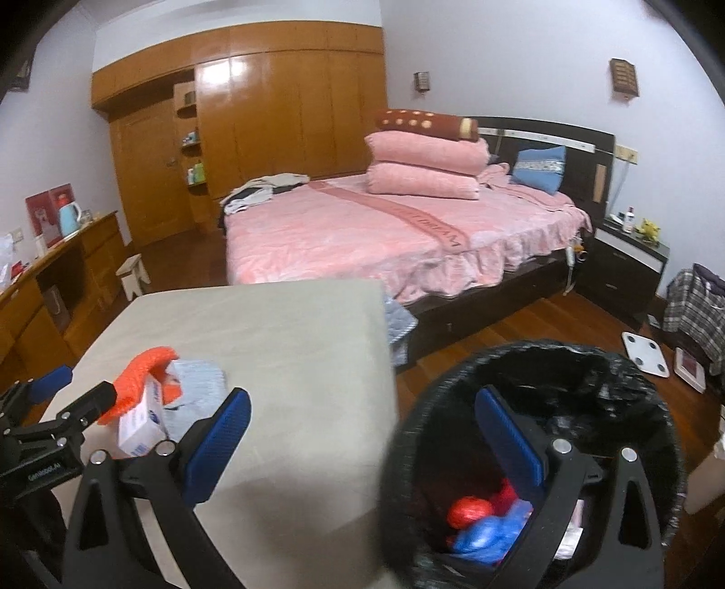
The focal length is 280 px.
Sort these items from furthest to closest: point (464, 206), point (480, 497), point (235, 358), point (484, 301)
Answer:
point (464, 206), point (484, 301), point (235, 358), point (480, 497)

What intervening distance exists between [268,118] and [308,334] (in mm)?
3217

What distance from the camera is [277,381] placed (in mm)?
314

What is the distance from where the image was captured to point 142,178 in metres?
2.46

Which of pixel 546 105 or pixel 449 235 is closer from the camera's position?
pixel 449 235

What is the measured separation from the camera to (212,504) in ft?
0.59

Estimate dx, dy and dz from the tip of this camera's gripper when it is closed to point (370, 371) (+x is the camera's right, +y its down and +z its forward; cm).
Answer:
(0.8, 3.9, 20.0)

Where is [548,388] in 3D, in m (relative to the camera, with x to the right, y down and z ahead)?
(0.250, 0.107, 0.304)

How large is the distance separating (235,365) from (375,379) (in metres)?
0.18

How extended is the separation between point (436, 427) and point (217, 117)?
11.160ft

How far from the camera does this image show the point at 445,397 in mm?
265

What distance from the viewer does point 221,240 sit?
2551mm

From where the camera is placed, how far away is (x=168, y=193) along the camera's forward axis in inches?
108.35

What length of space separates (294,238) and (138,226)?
3.48 meters

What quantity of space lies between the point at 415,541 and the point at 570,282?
5.549 ft

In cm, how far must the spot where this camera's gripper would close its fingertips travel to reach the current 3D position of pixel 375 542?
15.0

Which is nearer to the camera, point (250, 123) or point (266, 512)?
point (266, 512)

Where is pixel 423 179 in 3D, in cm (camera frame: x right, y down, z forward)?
(30.0, -64.3, 125.5)

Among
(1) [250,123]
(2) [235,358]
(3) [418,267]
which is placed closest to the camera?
(2) [235,358]

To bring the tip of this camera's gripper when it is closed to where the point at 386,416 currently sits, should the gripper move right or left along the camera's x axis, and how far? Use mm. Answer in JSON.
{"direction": "right", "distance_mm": 24}

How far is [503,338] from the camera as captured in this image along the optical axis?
1.09 metres

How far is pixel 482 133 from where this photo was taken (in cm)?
191.5

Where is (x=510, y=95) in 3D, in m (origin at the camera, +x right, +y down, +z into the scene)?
(1.201, -1.735, 1.517)

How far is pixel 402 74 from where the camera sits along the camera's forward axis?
2497mm

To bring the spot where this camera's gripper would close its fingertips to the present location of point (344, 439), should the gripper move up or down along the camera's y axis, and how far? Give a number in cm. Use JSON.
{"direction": "down", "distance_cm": 8.9}

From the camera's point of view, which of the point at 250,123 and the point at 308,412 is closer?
the point at 308,412

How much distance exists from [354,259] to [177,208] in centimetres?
347.2
